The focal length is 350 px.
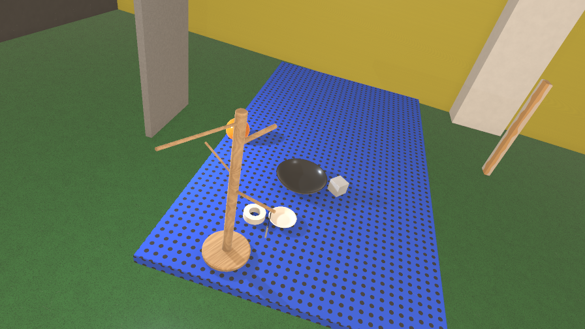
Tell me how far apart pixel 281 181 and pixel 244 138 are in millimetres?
421

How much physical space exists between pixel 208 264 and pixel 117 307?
3.342 feet

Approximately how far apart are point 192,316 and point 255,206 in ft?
2.961

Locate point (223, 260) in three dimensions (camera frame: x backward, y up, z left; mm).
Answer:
(-831, -230, 164)

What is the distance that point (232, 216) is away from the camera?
30.52 inches

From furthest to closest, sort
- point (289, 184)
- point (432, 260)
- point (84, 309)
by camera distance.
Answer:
point (84, 309), point (289, 184), point (432, 260)

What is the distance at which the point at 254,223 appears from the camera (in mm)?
951

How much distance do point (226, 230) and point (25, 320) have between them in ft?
4.115

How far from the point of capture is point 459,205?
258.1 centimetres

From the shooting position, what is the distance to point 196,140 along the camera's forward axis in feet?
8.544

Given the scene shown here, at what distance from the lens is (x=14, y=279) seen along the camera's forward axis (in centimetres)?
156.8

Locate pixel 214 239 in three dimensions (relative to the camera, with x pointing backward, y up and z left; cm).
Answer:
(-87.5, -18.8, 19.6)

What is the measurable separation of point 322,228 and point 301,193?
12.6cm

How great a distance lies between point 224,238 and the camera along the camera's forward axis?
0.825 metres

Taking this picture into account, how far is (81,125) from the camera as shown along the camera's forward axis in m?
2.499

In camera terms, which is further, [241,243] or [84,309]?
[84,309]

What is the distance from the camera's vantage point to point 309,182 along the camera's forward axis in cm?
113.1

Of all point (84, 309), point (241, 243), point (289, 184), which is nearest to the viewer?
point (241, 243)

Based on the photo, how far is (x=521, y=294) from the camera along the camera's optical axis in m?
2.037

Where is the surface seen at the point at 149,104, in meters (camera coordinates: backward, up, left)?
(-2.367, 0.406, 0.970)

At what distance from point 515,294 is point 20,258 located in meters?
2.633

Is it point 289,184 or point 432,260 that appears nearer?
point 432,260

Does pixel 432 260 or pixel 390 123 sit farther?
pixel 390 123
